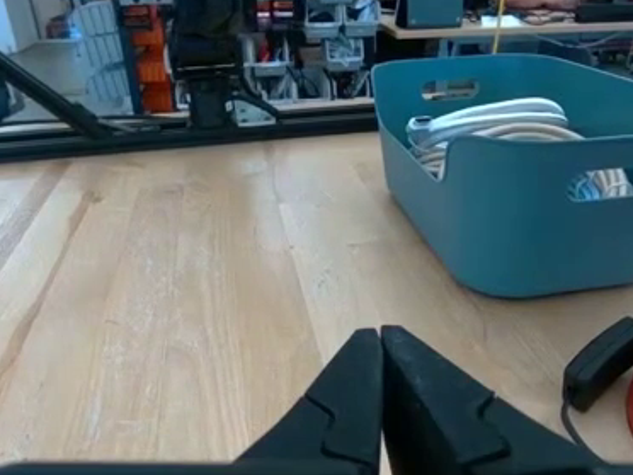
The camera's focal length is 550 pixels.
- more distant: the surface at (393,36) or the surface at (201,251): surface at (393,36)
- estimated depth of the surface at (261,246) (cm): 46.7
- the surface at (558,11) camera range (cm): 263.0
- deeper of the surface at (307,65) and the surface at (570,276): surface at (307,65)
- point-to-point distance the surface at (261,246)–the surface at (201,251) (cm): 5.1
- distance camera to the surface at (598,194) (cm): 34.8
